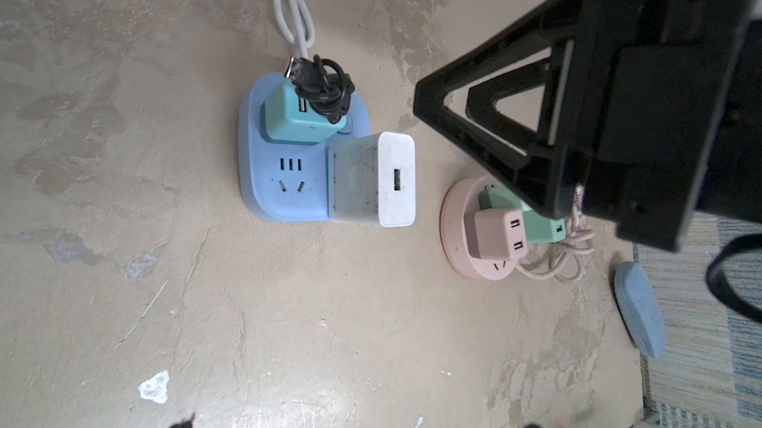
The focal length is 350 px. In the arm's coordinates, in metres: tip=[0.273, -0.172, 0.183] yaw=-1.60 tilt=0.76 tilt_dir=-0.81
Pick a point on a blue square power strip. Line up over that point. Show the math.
Blue square power strip: at (281, 168)
Where the gripper would land: (220, 288)
Gap right in the image ~ 0.031 m
Gap up in the image ~ 0.075 m
Image right, in the arm's axes = (cos(yaw), sin(yaw)) = (cos(-1.60), sin(-1.60)) = (-0.029, -1.000)
Image up, in the arm's axes = (-sin(yaw), cos(yaw)) = (1.000, -0.029)
Move = gap right * image right + gap up * image up = 0.031 * (-0.029, -1.000) + 0.075 * (1.000, -0.029) = (0.074, -0.033) m
Goal = tip + move = (0.273, -0.172) + (0.074, -0.033) = (0.347, -0.205) m
Length of the move = sqrt(0.074**2 + (-0.033)**2) = 0.081 m
Already lined up (within 0.02 m)? 0.081 >= 0.02, so no
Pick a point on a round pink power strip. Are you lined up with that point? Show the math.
Round pink power strip: at (459, 205)
Where the gripper would land: (220, 288)
Gap right in the image ~ 0.223 m
Gap up in the image ~ 0.056 m
Image right, in the arm's axes = (cos(yaw), sin(yaw)) = (cos(-1.60), sin(-1.60)) = (-0.029, -1.000)
Image up, in the arm's axes = (-sin(yaw), cos(yaw)) = (1.000, -0.029)
Move = gap right * image right + gap up * image up = 0.223 * (-0.029, -1.000) + 0.056 * (1.000, -0.029) = (0.050, -0.225) m
Goal = tip + move = (0.273, -0.172) + (0.050, -0.225) = (0.323, -0.397) m
Length of the move = sqrt(0.050**2 + (-0.225)**2) = 0.230 m
Lined up (within 0.02 m)? 0.230 >= 0.02, so no
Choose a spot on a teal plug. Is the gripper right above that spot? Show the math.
Teal plug: at (292, 122)
Where the gripper would land: (220, 288)
Gap right in the image ~ 0.025 m
Gap up in the image ~ 0.096 m
Image right, in the arm's axes = (cos(yaw), sin(yaw)) = (cos(-1.60), sin(-1.60)) = (-0.029, -1.000)
Image up, in the arm's axes = (-sin(yaw), cos(yaw)) = (1.000, -0.029)
Move = gap right * image right + gap up * image up = 0.025 * (-0.029, -1.000) + 0.096 * (1.000, -0.029) = (0.095, -0.028) m
Goal = tip + move = (0.273, -0.172) + (0.095, -0.028) = (0.368, -0.200) m
Length of the move = sqrt(0.095**2 + (-0.028)**2) = 0.099 m
Lined up (within 0.02 m)? 0.099 >= 0.02, so no
